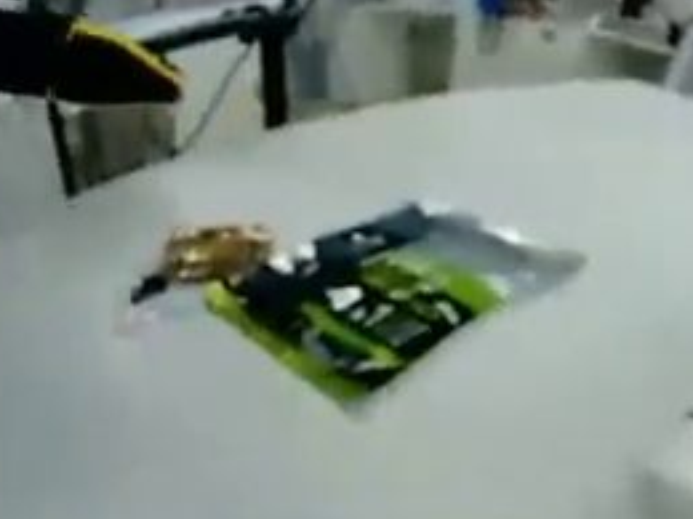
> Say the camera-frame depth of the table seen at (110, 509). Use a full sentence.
The depth at the table seen at (110, 509) is 16.0 centimeters.
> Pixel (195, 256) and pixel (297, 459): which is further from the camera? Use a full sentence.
Of pixel (195, 256) and pixel (297, 459), the one with the larger depth is pixel (195, 256).
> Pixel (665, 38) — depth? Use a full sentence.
The depth of pixel (665, 38) is 213.3 centimeters.
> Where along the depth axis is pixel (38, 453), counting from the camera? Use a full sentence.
The z-distance from the camera to pixel (38, 453) is 18.7 centimeters.
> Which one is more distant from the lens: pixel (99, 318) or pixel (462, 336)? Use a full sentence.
Between pixel (99, 318) and pixel (462, 336), the greater distance from the camera belongs to pixel (99, 318).
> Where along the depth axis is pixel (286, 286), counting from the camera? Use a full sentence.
In this image, the depth of pixel (286, 286) is roughly 27.2 centimeters.
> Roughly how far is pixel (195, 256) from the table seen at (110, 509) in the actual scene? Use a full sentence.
The distance from pixel (195, 256) to the table seen at (110, 509) is 16.7 centimeters.
